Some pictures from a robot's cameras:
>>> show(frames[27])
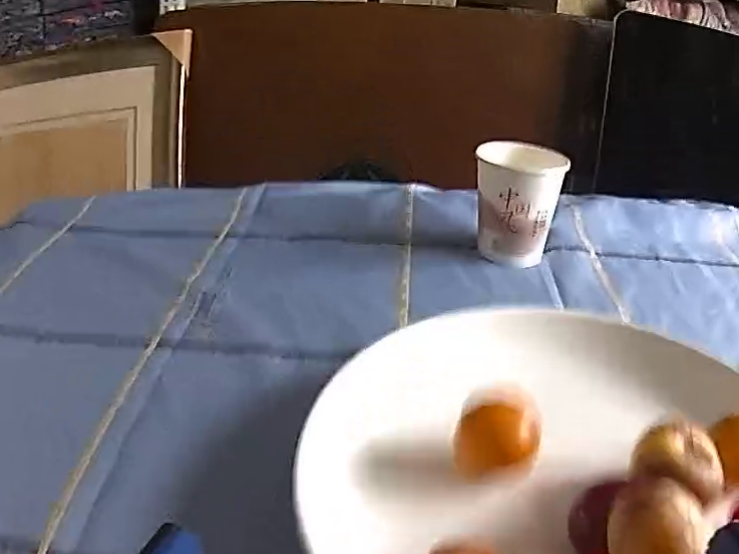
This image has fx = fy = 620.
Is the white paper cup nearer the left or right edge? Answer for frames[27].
Right.
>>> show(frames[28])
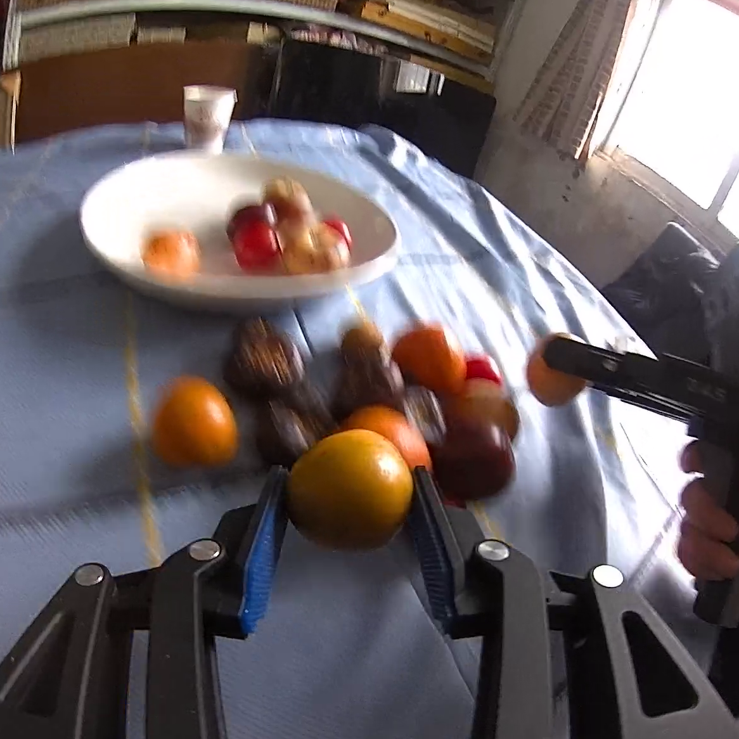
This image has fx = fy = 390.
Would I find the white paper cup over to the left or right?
Left.
